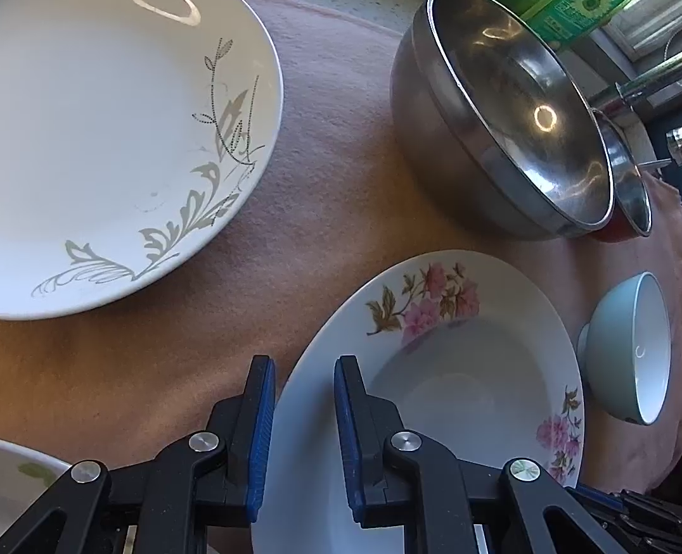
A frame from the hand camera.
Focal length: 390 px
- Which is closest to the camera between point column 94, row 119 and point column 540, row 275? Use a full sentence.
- Of the two, point column 94, row 119 and point column 540, row 275, the one nearest the camera is point column 94, row 119.
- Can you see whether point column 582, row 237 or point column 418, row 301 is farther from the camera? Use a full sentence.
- Comparing point column 418, row 301 and point column 582, row 237, the more distant object is point column 582, row 237.
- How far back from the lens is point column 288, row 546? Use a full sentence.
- The distance between the lens and point column 288, row 546 is 10.5 centimeters.
